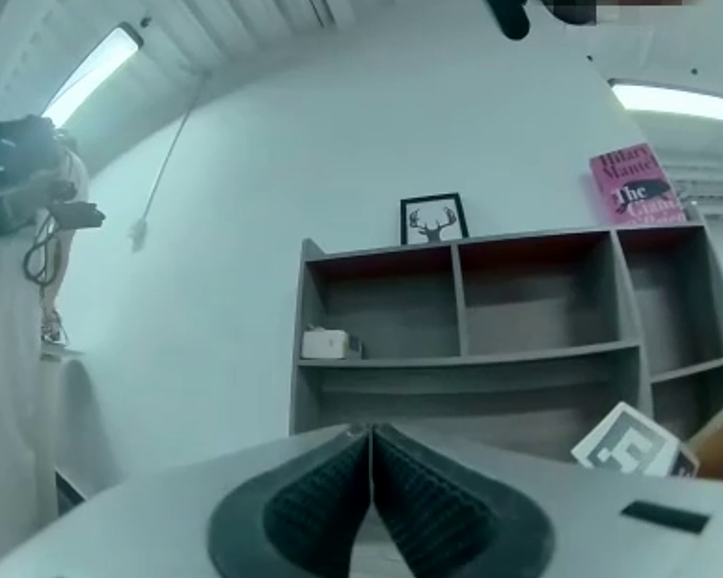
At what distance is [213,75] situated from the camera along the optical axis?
149.4cm

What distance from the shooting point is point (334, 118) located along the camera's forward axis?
92.1 cm

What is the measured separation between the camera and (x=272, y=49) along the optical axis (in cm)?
134.1

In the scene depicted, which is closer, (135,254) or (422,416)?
(422,416)

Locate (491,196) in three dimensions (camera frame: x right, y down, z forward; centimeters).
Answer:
(32.8, -23.3, 65.3)

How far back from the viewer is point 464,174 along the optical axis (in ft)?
2.28

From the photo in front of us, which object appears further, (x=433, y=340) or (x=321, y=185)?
(x=321, y=185)

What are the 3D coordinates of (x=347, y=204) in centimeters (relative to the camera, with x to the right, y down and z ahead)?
(-4.0, -24.1, 77.5)

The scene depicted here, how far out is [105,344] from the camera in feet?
3.16

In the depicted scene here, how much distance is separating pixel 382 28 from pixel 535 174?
113.4cm

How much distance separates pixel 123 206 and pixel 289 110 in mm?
1107

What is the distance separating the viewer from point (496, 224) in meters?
0.63

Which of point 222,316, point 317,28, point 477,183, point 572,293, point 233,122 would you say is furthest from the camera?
point 317,28

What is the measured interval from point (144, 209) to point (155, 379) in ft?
2.85

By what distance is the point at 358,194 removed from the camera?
0.78 m

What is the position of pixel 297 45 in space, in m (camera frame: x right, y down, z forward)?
(-0.367, -1.371, 1.262)

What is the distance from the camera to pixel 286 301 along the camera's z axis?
2.412 feet

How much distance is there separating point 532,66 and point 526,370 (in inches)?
40.85

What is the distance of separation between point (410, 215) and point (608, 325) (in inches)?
19.40

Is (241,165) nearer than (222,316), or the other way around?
(222,316)

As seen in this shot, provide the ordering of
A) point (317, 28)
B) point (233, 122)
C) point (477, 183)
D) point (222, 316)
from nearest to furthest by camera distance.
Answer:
point (477, 183)
point (222, 316)
point (233, 122)
point (317, 28)

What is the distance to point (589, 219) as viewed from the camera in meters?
0.56

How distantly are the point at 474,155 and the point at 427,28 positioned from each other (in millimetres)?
863
